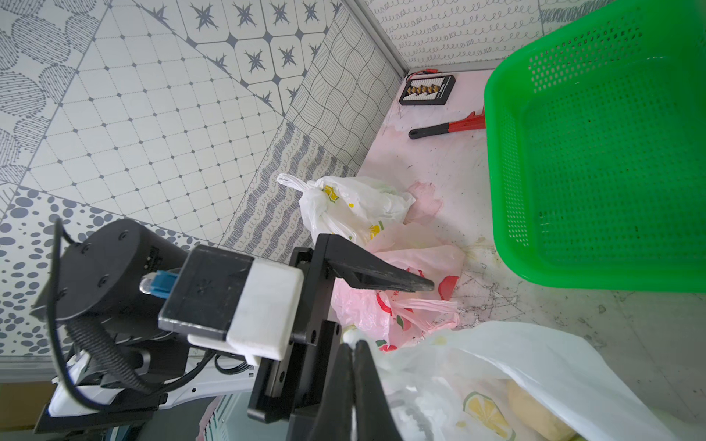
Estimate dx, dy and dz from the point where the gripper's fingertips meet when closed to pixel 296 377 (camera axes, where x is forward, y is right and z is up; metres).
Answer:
(0.062, -0.035, -0.046)

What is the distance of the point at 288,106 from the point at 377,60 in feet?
1.04

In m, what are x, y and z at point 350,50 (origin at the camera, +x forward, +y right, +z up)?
(0.685, 0.003, 0.428)

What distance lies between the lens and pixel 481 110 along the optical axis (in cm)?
54.4

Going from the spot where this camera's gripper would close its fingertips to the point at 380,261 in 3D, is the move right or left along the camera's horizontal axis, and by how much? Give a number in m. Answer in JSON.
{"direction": "right", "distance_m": 0.022}

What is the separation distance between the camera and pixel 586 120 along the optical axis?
0.40 metres

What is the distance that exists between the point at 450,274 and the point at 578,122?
0.32 metres

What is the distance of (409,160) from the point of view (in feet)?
2.09

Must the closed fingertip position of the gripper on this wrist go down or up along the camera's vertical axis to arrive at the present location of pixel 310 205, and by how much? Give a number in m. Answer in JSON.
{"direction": "up", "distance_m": 0.071}

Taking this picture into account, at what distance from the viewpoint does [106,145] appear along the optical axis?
462 millimetres

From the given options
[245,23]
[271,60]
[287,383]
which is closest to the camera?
[287,383]

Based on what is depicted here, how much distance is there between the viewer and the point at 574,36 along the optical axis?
0.38 metres

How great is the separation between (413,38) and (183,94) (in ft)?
1.88

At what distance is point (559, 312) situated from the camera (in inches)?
14.04

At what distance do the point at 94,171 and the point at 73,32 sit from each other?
0.21 meters

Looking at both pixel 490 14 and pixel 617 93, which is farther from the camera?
pixel 490 14

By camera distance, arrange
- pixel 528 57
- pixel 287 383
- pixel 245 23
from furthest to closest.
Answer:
pixel 245 23 → pixel 528 57 → pixel 287 383

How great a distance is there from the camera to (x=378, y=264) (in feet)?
0.58

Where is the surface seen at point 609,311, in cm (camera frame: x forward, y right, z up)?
(32.5, 34.3, -11.8)

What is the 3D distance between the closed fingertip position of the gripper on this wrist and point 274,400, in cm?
8.5

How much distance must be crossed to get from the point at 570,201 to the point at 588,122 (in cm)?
13.0

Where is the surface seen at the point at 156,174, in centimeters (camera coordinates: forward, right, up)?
(51.9, -40.7, 8.2)

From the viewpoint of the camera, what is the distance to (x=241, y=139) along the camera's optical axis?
59.4cm

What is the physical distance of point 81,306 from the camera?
0.440ft

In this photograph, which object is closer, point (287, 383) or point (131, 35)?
point (287, 383)

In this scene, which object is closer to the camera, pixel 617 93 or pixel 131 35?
pixel 617 93

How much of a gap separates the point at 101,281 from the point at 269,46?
58.5cm
